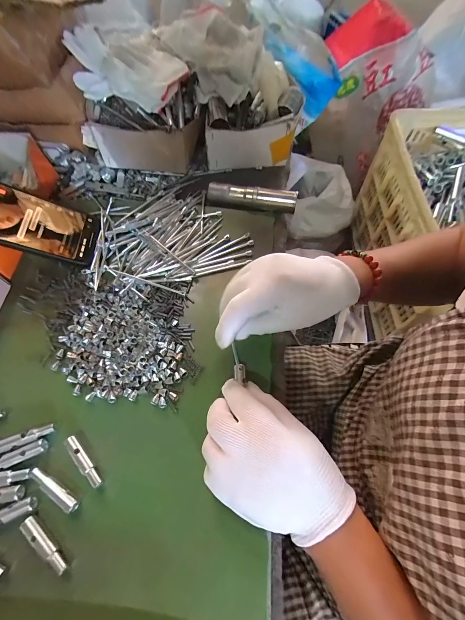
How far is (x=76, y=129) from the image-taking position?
404 millimetres

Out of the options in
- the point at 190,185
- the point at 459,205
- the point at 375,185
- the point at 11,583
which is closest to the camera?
the point at 11,583

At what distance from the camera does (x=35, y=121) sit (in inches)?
15.57

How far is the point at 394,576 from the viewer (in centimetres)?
20.2

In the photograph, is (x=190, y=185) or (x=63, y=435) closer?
(x=63, y=435)

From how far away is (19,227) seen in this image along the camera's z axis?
31.9cm

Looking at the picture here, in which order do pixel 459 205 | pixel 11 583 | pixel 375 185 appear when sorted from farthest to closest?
pixel 375 185, pixel 459 205, pixel 11 583

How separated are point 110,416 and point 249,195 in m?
0.315

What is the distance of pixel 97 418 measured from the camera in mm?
278

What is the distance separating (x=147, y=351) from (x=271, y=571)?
0.219m

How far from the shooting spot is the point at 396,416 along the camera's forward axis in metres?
0.226

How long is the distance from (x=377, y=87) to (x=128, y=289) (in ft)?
2.970

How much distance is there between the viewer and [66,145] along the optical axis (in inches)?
16.69

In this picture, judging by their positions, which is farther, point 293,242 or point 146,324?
point 293,242

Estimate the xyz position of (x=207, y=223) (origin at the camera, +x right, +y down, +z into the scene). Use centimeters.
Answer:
(-3.3, -11.5, 37.6)

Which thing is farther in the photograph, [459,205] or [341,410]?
[459,205]

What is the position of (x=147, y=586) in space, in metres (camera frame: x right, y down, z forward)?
(-0.067, 0.217, 0.222)

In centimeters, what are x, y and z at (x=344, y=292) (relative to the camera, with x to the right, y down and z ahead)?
(10.1, -1.6, 25.5)

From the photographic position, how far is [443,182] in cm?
62.0

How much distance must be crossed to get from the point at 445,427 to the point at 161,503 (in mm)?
229

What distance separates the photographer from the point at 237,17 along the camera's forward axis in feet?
2.196

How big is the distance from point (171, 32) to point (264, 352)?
1.456 feet

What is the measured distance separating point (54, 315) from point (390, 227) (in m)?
0.683
